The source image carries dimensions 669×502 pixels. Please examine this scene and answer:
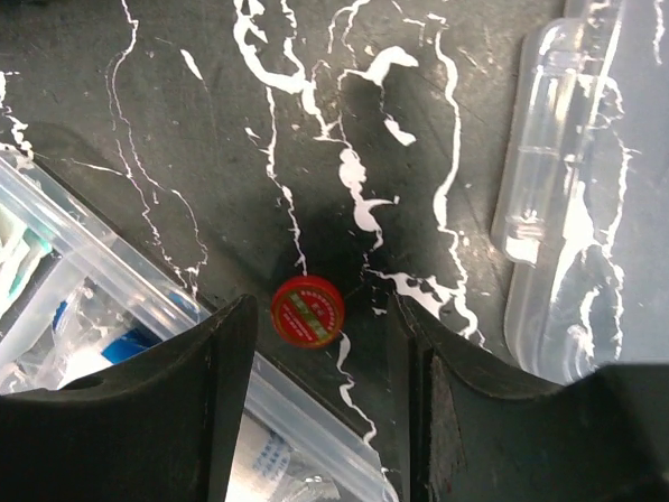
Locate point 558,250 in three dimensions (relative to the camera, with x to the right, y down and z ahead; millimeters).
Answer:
(75, 0, 145)

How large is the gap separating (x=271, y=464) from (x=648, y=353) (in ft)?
0.470

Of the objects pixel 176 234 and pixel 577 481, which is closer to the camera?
pixel 577 481

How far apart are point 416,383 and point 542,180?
82 millimetres

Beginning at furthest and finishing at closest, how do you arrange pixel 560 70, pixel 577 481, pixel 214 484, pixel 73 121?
pixel 73 121 > pixel 560 70 > pixel 214 484 > pixel 577 481

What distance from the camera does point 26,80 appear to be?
14.7 centimetres

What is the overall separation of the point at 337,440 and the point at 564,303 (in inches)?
3.91

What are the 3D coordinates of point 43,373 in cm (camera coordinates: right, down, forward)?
(-11.8, 5.0, 17.9)

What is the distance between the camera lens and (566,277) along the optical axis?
0.484 feet

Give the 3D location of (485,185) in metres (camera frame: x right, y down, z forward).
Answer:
(0.049, -0.021, 0.142)

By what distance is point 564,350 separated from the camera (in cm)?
15.5

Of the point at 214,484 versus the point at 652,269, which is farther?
the point at 652,269

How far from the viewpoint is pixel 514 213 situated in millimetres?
143

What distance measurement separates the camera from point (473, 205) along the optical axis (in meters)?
0.144

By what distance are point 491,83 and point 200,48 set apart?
9.1 centimetres

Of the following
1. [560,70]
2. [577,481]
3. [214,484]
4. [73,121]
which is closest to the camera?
[577,481]

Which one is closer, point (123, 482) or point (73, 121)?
point (123, 482)

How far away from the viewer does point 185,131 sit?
14.7 centimetres

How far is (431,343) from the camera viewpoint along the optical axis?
0.096 meters

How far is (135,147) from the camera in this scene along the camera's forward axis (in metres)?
0.150

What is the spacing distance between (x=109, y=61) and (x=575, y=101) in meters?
0.147

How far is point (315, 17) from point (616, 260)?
0.410 feet

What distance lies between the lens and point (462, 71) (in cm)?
13.3
